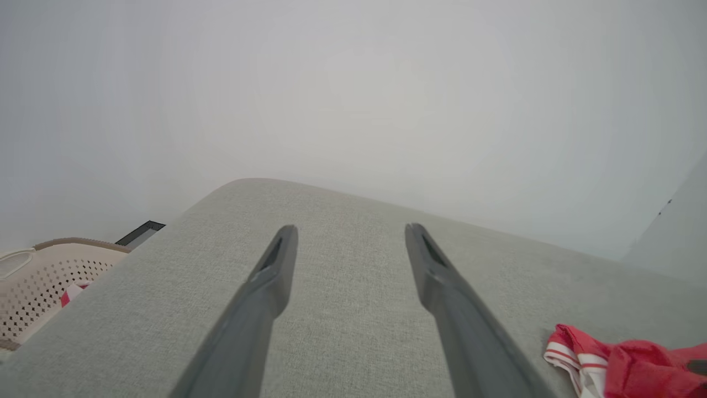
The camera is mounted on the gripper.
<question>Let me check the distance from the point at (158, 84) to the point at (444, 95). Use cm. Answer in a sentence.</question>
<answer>The distance separating the point at (158, 84) and the point at (444, 95) is roughly 68.5 centimetres.</answer>
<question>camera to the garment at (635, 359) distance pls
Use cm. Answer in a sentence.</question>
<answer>In camera coordinates, the garment at (635, 359) has a depth of 22.1 centimetres.</answer>
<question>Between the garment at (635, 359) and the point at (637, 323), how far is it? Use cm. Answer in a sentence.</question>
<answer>The point at (637, 323) and the garment at (635, 359) sit about 14.9 centimetres from each other.</answer>
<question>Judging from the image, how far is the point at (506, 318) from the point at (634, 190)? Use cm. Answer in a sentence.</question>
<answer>The estimated distance from the point at (634, 190) to the point at (506, 318) is 65.1 centimetres.</answer>
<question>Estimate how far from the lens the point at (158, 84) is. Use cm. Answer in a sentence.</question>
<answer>The camera's distance to the point at (158, 84) comes out to 65.4 centimetres.</answer>
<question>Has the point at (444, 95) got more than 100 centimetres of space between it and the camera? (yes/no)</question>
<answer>No.</answer>
